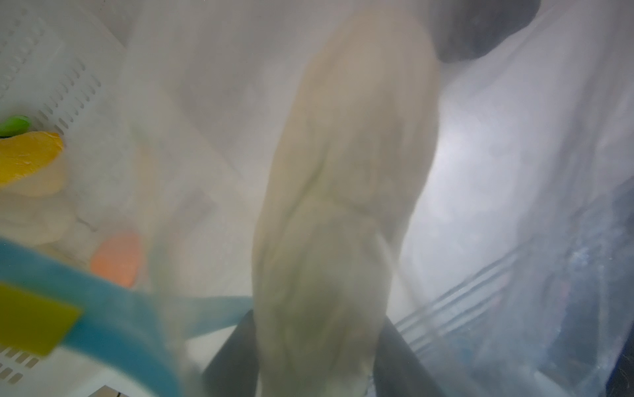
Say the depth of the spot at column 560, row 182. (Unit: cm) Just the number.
24.6
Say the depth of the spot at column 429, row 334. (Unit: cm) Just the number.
33.7
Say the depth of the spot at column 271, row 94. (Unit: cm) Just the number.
21.3
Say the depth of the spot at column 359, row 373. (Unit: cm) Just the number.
10.9
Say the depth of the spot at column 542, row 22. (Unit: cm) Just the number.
19.2
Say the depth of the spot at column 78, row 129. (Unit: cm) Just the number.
22.4
